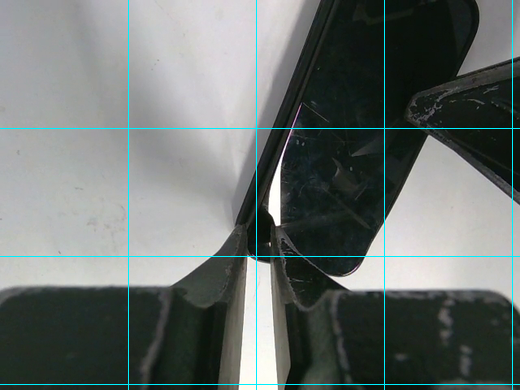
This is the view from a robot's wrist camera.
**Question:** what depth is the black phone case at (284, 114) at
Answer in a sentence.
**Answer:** Seen from the camera, the black phone case at (284, 114) lies at a depth of 154 mm.

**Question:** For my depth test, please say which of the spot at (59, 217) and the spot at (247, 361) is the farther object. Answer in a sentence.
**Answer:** Of the spot at (59, 217) and the spot at (247, 361), the one sitting further away is the spot at (247, 361).

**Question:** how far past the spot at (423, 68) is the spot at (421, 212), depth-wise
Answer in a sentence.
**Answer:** From the viewpoint, the spot at (421, 212) is farther than the spot at (423, 68) by approximately 35 mm.

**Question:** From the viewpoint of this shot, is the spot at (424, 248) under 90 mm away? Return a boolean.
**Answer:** False

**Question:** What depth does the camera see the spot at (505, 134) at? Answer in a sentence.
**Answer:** The camera's distance to the spot at (505, 134) comes out to 113 mm.

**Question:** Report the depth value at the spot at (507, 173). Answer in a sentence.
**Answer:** The distance between the lens and the spot at (507, 173) is 116 mm.

